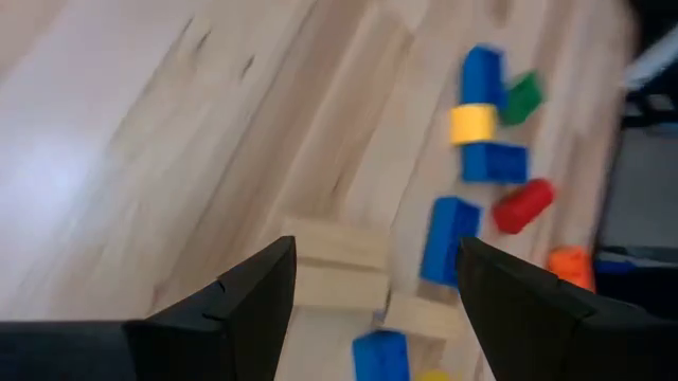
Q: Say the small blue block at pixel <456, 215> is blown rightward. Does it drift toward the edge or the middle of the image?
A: the edge
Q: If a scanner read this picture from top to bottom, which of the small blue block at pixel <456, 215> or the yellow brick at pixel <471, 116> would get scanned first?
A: the yellow brick
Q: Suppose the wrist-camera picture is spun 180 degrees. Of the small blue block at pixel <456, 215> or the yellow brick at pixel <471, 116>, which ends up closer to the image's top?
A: the small blue block
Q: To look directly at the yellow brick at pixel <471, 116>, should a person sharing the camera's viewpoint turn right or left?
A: right
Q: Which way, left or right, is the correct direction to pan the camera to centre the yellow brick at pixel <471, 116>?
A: right
